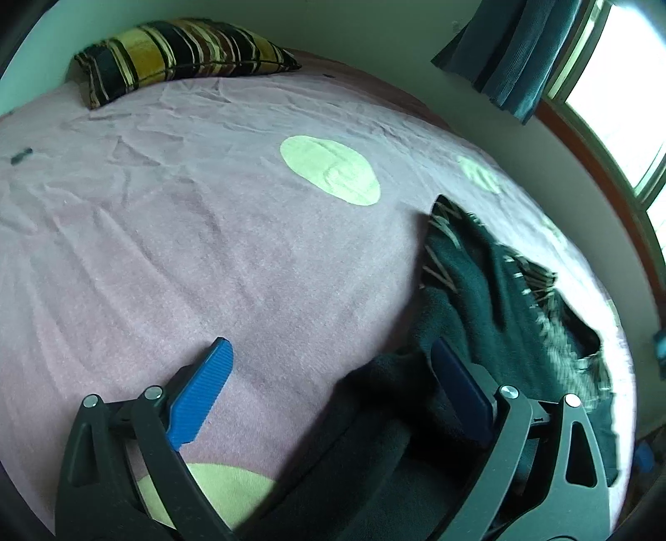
The real-world distance between point [296, 207] and point [294, 217] is approximately 0.01 metres.
The real-world distance between point [163, 108] and point [481, 203] is approximately 0.43 metres.
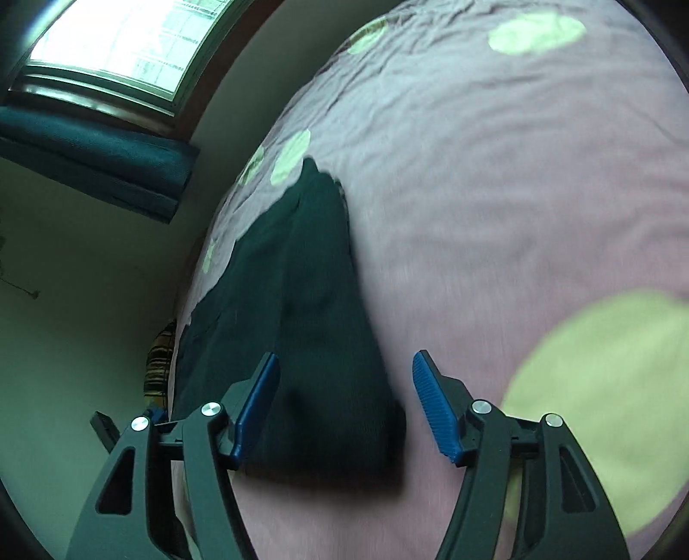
The real-world distance between point [402, 443] and point [330, 374] is approximately 0.06 metres.
The real-world distance between point [430, 409] and point [258, 79] is approximately 0.82 metres.
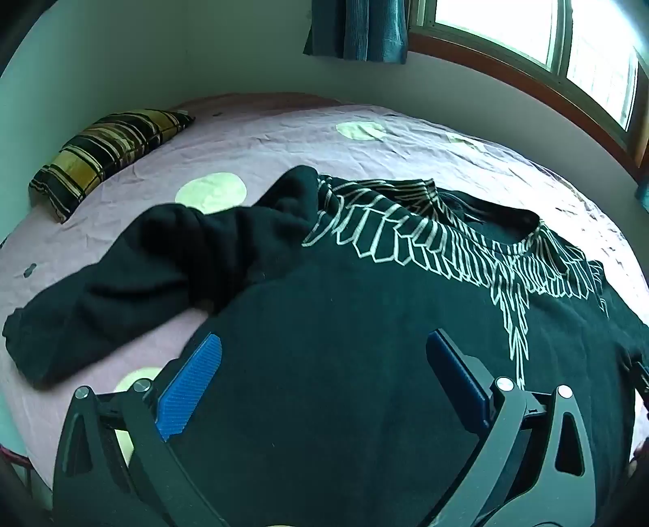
The real-world distance between point [272, 425] and point [180, 159] is approximately 0.43 metres.
The real-world distance between point [417, 440] and point [442, 292] is approximately 0.13 metres.
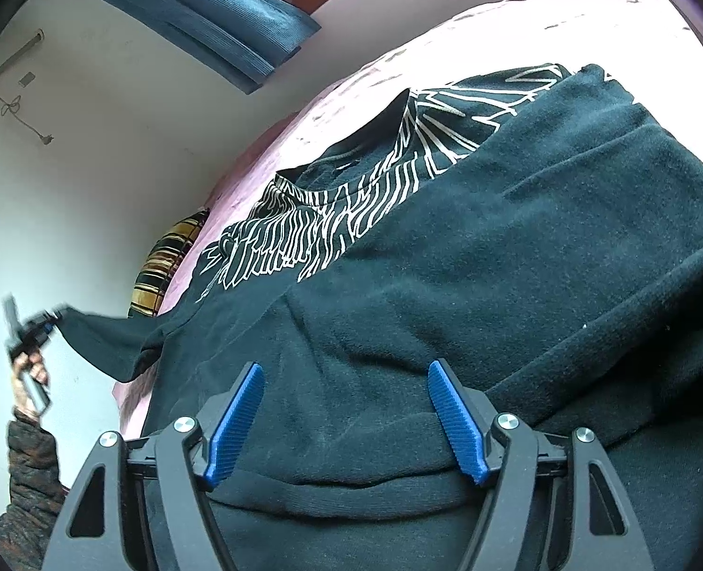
The real-world distance between point [455, 351] and point [156, 97] is approximately 1.31 metres.
The real-world distance between point [351, 354] and point [321, 93] is approximately 0.71 metres.
